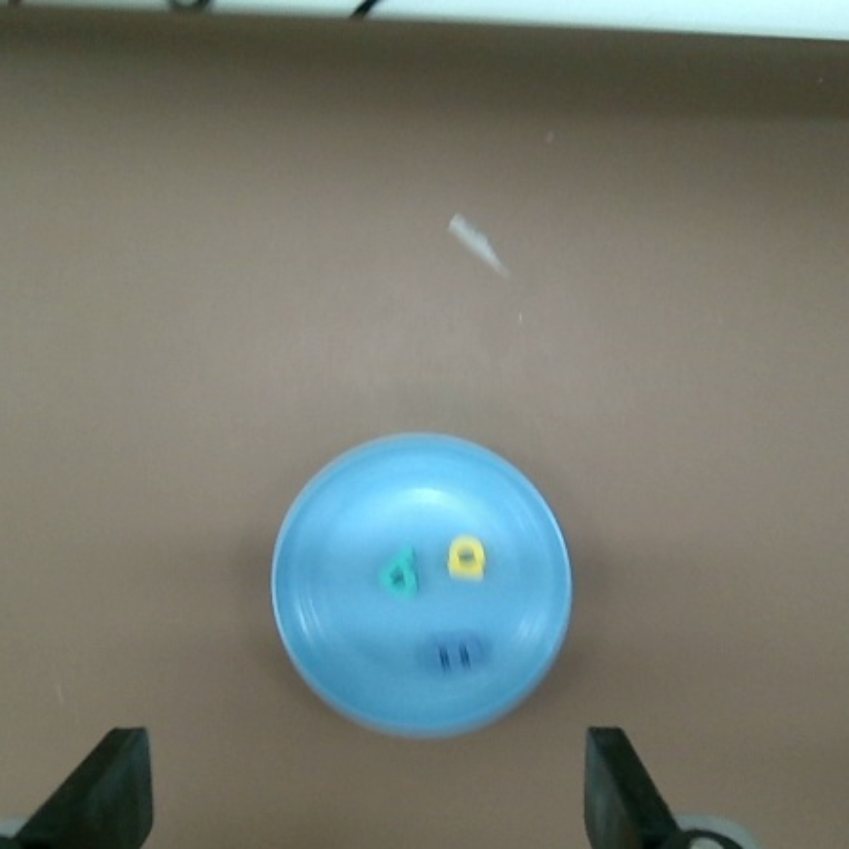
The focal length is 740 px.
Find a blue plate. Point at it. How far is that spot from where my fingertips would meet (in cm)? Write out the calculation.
Where the fingertips would meet: at (370, 744), depth ≈ 16.4 cm
Blue plate: at (417, 648), depth ≈ 51.0 cm
Ahead = object depth − fingertip depth = 51.0 − 16.4 = 34.6 cm
Right of the fingertips ≈ 1.1 cm
Down from the fingertips ≈ 6.4 cm
Distance = √(ahead² + right² + down²) = √(34.6² + 1.1² + 6.4²) = 35.2 cm
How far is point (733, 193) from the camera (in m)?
0.51
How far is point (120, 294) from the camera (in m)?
0.51
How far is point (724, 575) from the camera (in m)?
0.51
